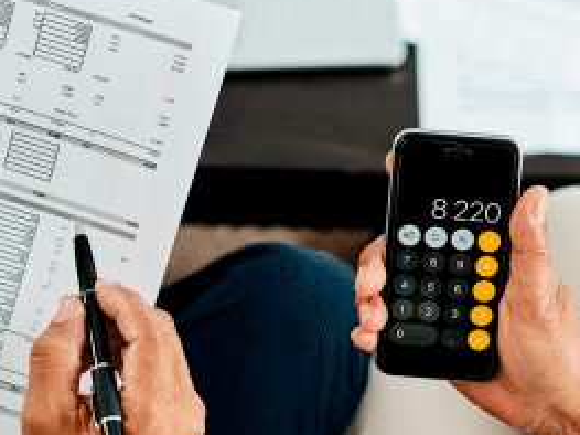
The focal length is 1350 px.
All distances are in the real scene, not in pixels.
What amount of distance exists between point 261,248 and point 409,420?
7.9 inches

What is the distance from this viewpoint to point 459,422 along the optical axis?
3.40 ft

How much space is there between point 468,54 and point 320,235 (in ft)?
1.91

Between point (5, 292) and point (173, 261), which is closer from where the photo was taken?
point (5, 292)

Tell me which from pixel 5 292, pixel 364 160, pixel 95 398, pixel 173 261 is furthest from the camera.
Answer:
pixel 173 261

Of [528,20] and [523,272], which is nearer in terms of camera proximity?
[523,272]

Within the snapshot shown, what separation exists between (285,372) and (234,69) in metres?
0.24

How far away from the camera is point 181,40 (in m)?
0.86

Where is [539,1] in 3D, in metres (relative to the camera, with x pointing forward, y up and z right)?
(1.09, 0.17, 0.20)

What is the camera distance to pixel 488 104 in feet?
3.54

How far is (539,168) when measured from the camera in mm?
1063

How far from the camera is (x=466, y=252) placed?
865mm

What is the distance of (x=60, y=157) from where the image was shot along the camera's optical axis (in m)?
0.88

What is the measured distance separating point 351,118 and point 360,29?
0.07 m

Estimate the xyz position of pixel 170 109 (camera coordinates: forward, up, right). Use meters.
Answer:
(0.87, 0.07, -0.08)

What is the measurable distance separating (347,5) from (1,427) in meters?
0.44

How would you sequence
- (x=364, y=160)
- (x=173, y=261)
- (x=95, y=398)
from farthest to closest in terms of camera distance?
1. (x=173, y=261)
2. (x=364, y=160)
3. (x=95, y=398)

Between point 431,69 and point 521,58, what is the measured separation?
0.24 ft

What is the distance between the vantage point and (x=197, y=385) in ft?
3.48

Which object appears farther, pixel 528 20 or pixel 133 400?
pixel 528 20

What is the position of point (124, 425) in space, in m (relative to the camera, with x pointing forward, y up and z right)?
(0.77, -0.12, -0.09)

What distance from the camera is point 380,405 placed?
1047 mm

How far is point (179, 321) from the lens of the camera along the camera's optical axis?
3.64ft
